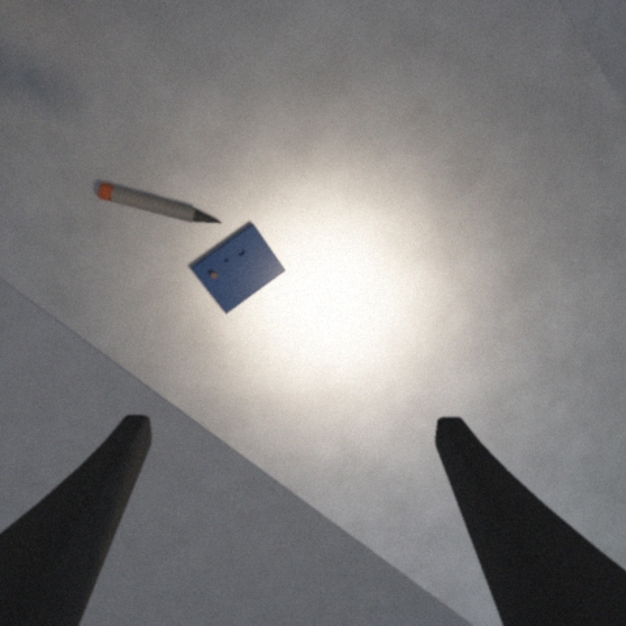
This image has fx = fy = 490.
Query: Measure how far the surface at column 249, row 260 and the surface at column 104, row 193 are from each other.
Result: 139 mm
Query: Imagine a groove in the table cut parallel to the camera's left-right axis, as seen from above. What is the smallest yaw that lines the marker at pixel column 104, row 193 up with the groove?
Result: 16 degrees
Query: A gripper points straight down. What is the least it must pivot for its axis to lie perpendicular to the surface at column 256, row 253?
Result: 0 degrees
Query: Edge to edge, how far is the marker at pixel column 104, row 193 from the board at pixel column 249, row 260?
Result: 18 mm
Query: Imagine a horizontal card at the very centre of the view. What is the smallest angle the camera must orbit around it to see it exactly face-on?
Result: 20 degrees
